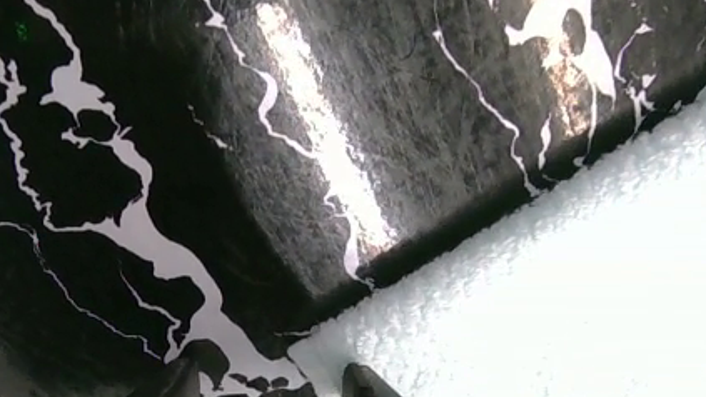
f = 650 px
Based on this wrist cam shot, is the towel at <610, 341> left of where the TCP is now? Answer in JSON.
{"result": false}
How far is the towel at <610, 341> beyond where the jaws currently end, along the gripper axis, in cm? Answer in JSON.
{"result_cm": 2.2}
